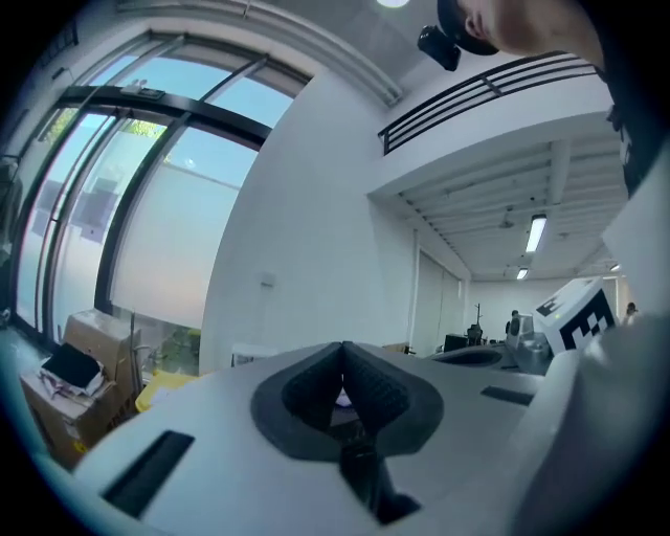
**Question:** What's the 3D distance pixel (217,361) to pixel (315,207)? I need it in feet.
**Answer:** about 4.5 feet

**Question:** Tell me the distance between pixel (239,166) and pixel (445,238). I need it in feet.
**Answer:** about 11.6 feet

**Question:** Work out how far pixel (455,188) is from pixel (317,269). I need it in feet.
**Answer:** about 6.1 feet

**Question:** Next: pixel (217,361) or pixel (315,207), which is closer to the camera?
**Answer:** pixel (217,361)

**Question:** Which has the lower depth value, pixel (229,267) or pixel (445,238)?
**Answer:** pixel (229,267)

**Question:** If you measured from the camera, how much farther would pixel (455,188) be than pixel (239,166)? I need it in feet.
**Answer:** about 0.9 feet

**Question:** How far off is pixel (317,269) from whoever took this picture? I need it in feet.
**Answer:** about 4.2 feet

